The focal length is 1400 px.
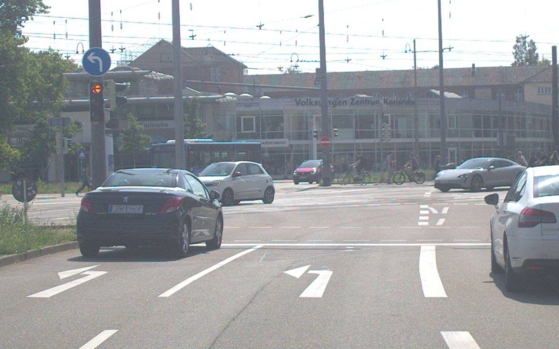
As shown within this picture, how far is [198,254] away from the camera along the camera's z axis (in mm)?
21786

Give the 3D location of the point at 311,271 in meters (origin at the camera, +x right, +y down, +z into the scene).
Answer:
(0.43, 1.32, 19.01)

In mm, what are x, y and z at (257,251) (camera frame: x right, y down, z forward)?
(-360, 1264, 23178)

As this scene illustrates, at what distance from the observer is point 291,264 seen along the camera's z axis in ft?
66.6

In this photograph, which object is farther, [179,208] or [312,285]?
[179,208]

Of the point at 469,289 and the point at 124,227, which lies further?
the point at 124,227

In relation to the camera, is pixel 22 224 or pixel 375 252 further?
pixel 22 224

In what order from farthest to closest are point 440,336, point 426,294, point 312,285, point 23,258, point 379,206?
point 379,206, point 23,258, point 312,285, point 426,294, point 440,336

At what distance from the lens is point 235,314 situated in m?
13.8

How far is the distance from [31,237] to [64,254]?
31.1 inches

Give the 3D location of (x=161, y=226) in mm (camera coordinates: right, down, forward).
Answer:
(-1801, 790, 21355)

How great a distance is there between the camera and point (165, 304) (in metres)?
14.7

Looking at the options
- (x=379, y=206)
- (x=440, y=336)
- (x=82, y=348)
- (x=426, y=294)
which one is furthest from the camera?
(x=379, y=206)

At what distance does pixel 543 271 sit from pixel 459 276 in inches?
124

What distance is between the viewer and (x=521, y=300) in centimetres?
1529

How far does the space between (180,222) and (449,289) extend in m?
6.07

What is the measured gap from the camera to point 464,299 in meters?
15.3

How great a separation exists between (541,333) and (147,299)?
457 cm

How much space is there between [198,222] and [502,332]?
9855mm

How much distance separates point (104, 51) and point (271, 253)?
8037mm

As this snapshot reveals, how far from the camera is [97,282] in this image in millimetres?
17335

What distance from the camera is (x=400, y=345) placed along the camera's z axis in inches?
455

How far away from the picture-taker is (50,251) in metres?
21.7
